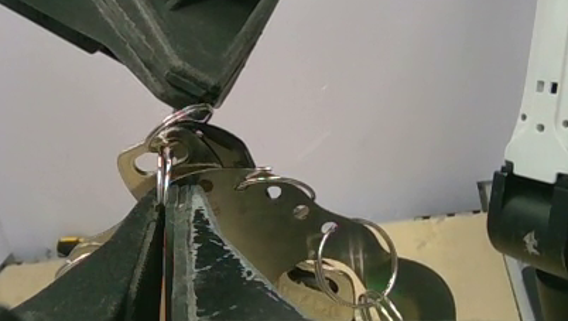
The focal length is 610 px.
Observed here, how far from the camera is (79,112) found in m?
0.863

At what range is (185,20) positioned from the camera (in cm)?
15.7

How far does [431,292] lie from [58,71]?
78.2cm

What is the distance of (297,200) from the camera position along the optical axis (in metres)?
0.160

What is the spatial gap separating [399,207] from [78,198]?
0.479 metres

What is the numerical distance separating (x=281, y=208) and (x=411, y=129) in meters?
0.647

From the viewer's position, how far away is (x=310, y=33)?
754mm

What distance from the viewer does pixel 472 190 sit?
0.804m

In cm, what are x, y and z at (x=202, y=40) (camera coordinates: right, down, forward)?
(-2.1, -3.0, 15.1)

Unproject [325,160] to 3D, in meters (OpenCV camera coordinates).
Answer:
(0.052, -0.002, 0.823)

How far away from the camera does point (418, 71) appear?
751 millimetres

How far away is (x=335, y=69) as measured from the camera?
76.8cm

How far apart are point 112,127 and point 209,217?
0.772 m

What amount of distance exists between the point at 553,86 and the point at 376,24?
0.318 m

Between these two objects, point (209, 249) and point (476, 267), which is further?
point (476, 267)

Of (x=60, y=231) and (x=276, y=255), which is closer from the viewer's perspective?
(x=276, y=255)

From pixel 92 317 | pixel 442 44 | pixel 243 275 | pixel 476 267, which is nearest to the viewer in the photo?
pixel 92 317

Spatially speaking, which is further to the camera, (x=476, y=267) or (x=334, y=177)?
(x=334, y=177)

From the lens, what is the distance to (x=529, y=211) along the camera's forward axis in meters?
0.459

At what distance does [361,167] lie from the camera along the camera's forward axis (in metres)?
0.818

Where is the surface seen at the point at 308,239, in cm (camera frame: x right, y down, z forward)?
(0.6, 2.0, 16.3)

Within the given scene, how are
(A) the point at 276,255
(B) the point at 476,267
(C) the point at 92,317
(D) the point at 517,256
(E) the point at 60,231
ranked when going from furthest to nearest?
1. (E) the point at 60,231
2. (B) the point at 476,267
3. (D) the point at 517,256
4. (A) the point at 276,255
5. (C) the point at 92,317
